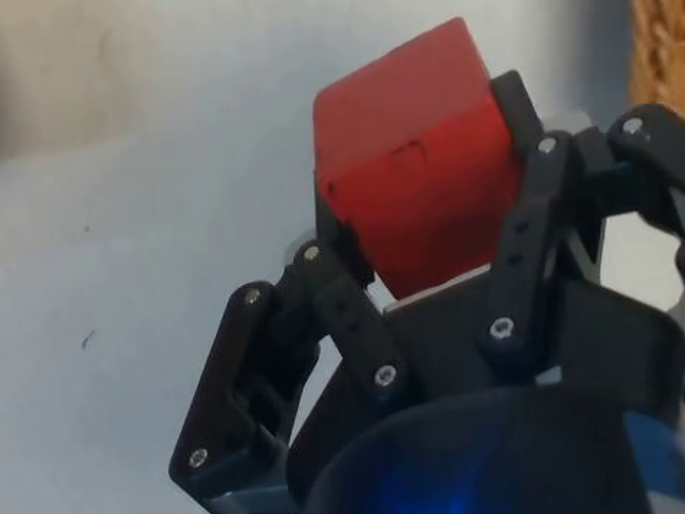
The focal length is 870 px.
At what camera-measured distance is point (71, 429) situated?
0.520 meters

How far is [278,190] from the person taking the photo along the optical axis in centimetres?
41.9

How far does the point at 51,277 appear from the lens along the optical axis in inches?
17.64

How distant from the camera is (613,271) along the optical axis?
453 mm

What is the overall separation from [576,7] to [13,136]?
251 millimetres

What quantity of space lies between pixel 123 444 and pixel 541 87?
12.68 inches

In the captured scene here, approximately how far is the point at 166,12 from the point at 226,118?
0.053 m

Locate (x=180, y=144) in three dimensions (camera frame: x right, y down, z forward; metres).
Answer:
(-0.074, -0.052, 0.402)

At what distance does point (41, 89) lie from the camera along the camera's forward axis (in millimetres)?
384

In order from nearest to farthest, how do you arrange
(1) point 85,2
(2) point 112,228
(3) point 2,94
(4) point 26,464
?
(1) point 85,2 < (3) point 2,94 < (2) point 112,228 < (4) point 26,464

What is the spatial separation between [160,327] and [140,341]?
0.016 m

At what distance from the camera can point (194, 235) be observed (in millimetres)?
434

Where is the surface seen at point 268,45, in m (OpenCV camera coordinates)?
(-0.031, -0.090, 0.374)

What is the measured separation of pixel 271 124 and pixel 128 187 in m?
0.077

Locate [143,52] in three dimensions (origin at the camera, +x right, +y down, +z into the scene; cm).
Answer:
(-8.5, -8.7, 37.4)

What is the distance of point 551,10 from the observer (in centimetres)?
36.9

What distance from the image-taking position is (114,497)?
0.562 metres

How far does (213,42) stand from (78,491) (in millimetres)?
324

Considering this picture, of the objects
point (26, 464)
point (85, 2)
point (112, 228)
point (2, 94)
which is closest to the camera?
point (85, 2)

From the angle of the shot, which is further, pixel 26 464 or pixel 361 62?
pixel 26 464

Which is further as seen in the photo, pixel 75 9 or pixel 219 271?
pixel 219 271

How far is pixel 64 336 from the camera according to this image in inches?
18.65

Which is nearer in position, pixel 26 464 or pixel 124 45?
pixel 124 45
